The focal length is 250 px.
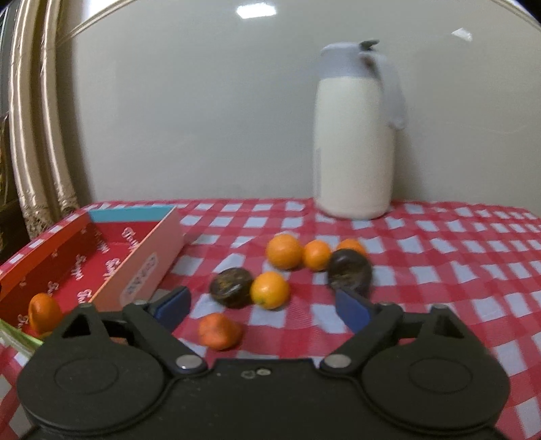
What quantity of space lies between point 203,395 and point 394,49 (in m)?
0.536

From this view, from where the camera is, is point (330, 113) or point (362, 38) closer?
point (330, 113)

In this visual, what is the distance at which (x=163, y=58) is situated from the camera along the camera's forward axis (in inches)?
16.58

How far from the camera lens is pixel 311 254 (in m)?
0.251

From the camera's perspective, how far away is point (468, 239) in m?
0.277

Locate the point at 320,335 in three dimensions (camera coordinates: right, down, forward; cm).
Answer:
(4.3, 8.1, 18.0)

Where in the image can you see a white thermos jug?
(355,142)

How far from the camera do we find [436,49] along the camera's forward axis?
304 mm

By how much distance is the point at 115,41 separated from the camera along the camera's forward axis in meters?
0.408

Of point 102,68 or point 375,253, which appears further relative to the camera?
point 102,68

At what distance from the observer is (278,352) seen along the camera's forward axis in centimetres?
17.1

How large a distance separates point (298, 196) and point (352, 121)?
224 millimetres

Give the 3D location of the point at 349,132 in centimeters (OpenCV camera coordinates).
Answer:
(11.4, -13.1, 30.6)

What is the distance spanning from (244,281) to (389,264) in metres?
0.160

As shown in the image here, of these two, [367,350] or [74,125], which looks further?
[74,125]

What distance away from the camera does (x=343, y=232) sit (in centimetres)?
32.6

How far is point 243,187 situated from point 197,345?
0.384 metres

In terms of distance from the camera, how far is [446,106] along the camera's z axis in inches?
13.84
